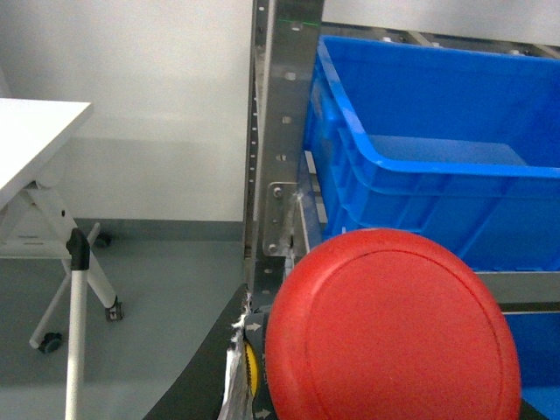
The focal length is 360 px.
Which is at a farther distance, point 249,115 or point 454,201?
point 249,115

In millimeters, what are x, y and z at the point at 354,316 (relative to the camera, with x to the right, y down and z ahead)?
(12, 17, 63)

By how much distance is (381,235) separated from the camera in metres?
0.071

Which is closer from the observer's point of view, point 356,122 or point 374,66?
point 356,122

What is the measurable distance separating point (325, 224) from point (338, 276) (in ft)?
1.259

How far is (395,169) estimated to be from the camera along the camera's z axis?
28.8 centimetres

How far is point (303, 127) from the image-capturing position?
422mm

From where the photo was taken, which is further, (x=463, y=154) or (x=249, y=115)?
(x=249, y=115)

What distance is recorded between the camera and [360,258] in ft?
0.224

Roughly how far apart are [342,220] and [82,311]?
782 millimetres

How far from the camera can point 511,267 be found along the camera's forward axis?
42.7 cm

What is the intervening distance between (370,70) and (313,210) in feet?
0.831

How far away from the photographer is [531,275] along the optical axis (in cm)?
42.2

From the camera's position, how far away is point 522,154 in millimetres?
636

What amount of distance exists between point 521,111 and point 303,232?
0.485 m

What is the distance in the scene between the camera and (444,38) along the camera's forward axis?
1.139 meters

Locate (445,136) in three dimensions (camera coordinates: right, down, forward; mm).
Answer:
(287, -153, 645)

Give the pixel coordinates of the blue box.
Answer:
(437,167)
